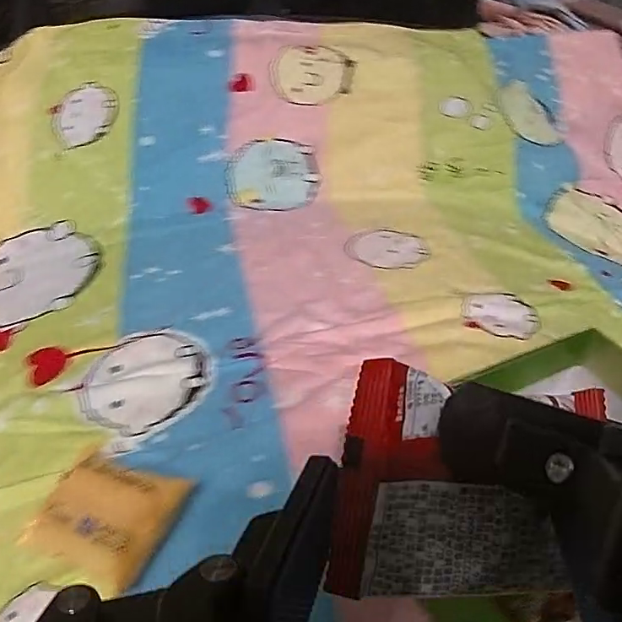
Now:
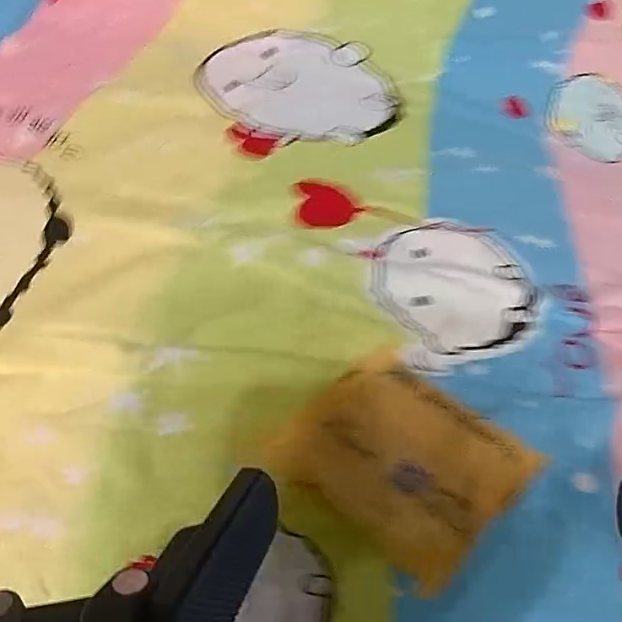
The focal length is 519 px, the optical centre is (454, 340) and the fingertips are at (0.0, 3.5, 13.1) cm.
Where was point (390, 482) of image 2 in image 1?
[77, 532]
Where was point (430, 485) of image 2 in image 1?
[97, 526]
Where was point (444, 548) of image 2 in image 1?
[111, 565]
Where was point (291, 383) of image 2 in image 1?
[39, 493]
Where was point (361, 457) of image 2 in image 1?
[63, 522]
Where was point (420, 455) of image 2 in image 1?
[93, 509]
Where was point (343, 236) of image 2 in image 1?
[61, 382]
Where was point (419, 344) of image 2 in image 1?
[118, 436]
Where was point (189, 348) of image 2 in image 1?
out of view
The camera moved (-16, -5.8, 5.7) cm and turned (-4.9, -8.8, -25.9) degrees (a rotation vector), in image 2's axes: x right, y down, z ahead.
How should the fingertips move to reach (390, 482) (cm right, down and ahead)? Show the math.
Same point in image 1: (77, 532)
Lens distortion: too large to triangulate
Depth by eye ≈ 18.2 cm
Right of the camera = (x - centre x) × depth / focal length = (390 - 454) × 18.2 / 519 = -2.2 cm
Down from the camera = (y - centre y) × depth / focal length = (482 - 340) × 18.2 / 519 = 5.0 cm
From the fingertips = (right, down, depth) - fingertips = (-2.2, 5.0, 18.2) - (0.0, 3.5, 13.1) = (-2.2, 1.5, 5.1) cm
Is that point where the fingertips would close? no
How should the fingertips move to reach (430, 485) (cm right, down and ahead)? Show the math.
Same point in image 1: (97, 526)
Lens distortion: too large to triangulate
Depth by eye ≈ 18.3 cm
Right of the camera ≈ -0.9 cm
Down from the camera ≈ 5.3 cm
From the fingertips = (right, down, depth) - fingertips = (-0.9, 5.3, 18.3) - (0.0, 3.5, 13.1) = (-0.9, 1.8, 5.2) cm
Is that point where the fingertips would close? no
